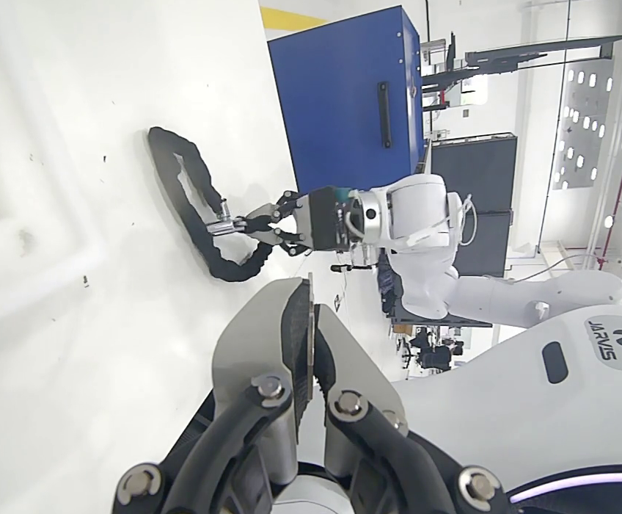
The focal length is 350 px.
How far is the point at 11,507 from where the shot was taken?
212 millimetres

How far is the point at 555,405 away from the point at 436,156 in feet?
12.232

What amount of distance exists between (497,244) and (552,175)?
3052 millimetres

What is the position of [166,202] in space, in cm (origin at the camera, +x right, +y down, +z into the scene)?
(-16.0, -6.0, 40.0)

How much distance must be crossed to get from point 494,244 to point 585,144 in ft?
10.797

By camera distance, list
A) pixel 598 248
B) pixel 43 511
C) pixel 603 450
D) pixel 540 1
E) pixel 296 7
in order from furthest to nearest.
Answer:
pixel 598 248
pixel 540 1
pixel 296 7
pixel 603 450
pixel 43 511

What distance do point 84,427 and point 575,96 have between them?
7.011 m

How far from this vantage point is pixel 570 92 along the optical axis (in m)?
5.359

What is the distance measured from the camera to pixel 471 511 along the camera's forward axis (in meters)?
0.060

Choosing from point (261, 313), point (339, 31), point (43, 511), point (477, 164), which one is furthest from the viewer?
point (477, 164)

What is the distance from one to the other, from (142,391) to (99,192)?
0.194 meters

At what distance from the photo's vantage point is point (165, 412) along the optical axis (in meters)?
0.364

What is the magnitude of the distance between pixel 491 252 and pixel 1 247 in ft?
13.750

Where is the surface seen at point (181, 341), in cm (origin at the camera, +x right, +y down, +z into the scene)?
(-15.1, 9.8, 39.9)

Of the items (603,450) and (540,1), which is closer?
(603,450)

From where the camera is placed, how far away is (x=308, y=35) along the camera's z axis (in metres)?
0.848

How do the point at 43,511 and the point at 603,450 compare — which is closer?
the point at 43,511

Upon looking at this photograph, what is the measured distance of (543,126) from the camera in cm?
559.1

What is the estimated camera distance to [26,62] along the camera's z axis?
10.43 inches

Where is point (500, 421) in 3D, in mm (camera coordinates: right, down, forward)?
(225, 192, 384)

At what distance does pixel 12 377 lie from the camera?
23.1cm

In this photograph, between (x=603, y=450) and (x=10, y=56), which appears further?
(x=603, y=450)

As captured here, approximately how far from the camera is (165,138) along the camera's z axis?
1.273ft
